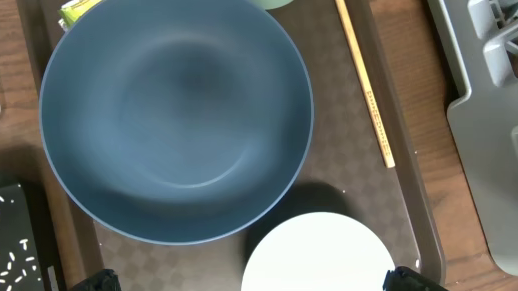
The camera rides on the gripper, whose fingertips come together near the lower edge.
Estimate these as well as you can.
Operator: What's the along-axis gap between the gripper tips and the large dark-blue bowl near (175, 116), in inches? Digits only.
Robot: 8.1
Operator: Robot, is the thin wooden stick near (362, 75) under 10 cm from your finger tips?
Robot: No.
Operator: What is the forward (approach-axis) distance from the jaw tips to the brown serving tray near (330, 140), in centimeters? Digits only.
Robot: 20.9
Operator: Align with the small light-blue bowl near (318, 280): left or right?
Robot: right
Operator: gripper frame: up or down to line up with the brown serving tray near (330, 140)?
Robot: down
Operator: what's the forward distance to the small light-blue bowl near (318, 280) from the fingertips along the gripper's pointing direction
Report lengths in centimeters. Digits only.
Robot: 14.1
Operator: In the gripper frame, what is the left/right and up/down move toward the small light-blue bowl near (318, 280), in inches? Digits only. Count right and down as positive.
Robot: [2.3, 5.4]
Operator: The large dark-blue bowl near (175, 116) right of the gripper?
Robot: No.
